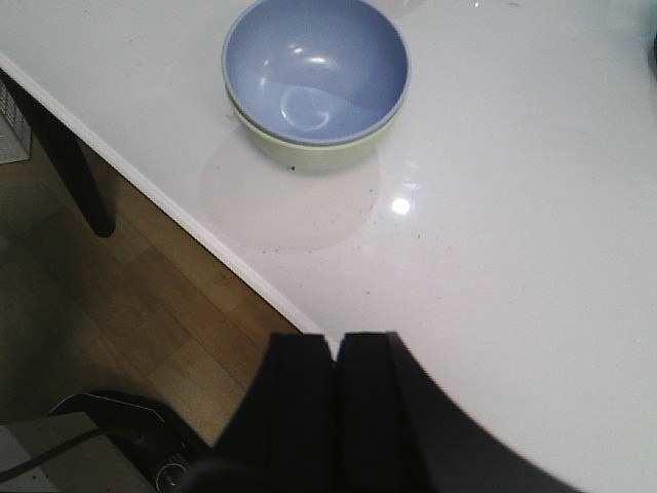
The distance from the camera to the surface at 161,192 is 392 millimetres.
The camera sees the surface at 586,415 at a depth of 324 millimetres.
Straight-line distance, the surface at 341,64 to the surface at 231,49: 95 millimetres.
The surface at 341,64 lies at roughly 417 millimetres from the camera.
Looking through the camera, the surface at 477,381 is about 331 millimetres away.
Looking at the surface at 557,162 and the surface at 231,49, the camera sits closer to the surface at 231,49.
